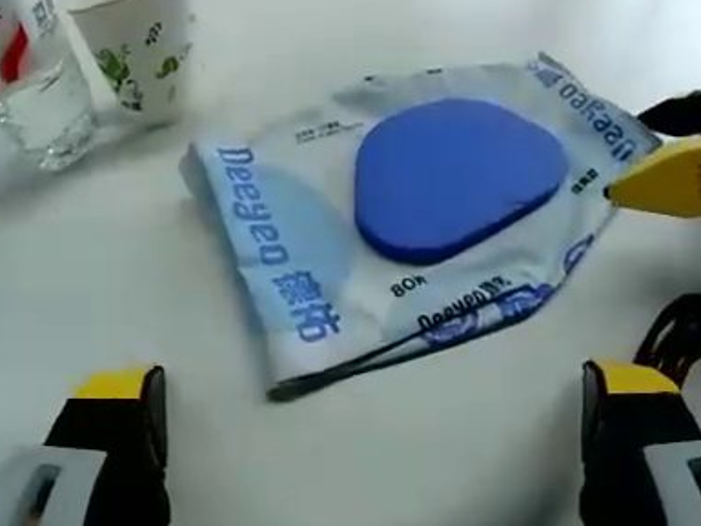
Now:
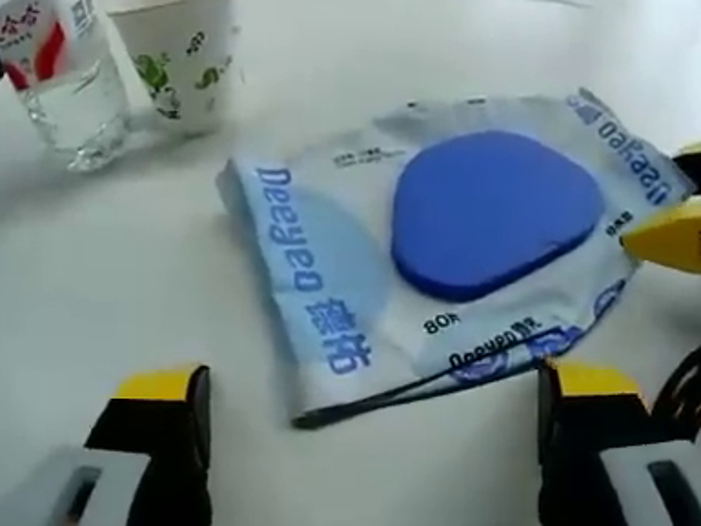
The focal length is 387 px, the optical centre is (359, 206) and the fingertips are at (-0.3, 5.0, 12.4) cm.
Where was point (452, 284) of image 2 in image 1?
[417, 248]
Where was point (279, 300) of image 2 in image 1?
[246, 274]
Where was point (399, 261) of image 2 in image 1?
[363, 229]
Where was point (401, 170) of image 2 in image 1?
[360, 141]
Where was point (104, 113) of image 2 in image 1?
[70, 111]
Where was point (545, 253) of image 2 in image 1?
[510, 213]
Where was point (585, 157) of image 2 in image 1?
[547, 119]
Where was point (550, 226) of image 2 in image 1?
[514, 187]
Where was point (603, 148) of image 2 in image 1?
[565, 109]
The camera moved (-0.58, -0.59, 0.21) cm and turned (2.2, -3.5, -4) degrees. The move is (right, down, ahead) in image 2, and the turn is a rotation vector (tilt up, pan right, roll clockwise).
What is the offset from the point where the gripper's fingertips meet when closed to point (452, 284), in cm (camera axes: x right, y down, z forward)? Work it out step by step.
Same point in image 1: (417, 248)
Lens distortion: too large to triangulate
Depth by eye: about 13.6 cm
Right of the camera: about 3.4 cm
Down from the camera: about 2.9 cm
From the fingertips = (right, down, depth) - fingertips = (3.4, 2.9, 13.6) - (-0.3, 5.0, 12.4) = (3.7, -2.1, 1.2) cm
If I closed now, would that point be between the fingertips? no
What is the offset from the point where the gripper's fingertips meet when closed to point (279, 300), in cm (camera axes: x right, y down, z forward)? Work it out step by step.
Same point in image 1: (246, 274)
Lens distortion: small
With the camera's turn undone = (246, 274) rotated by (-2.2, 3.5, 4) degrees = (266, 281)
Disparity in y = 281 - 300 = -19 px
Pixels from centre = 281 - 206 = 75 px
Depth = (focal length * move down - pixels from centre * move ahead) / disparity = (387 * (-0.59) - 75 * 0.21) / (-19) = (-228.33 - 15.75) / (-19) = -244.08 / (-19) = 12.8 cm
Right of the camera = (x - centre x) * depth / focal length = (279 - 359) * 12.8 / 387 = -2.6 cm
Down from the camera = (y - centre y) * depth / focal length = (300 - 206) * 12.8 / 387 = 3.1 cm
From the fingertips = (right, down, depth) - fingertips = (-2.6, 3.1, 12.8) - (-0.3, 5.0, 12.4) = (-2.3, -1.9, 0.4) cm
If I closed now, would that point be between the fingertips? no
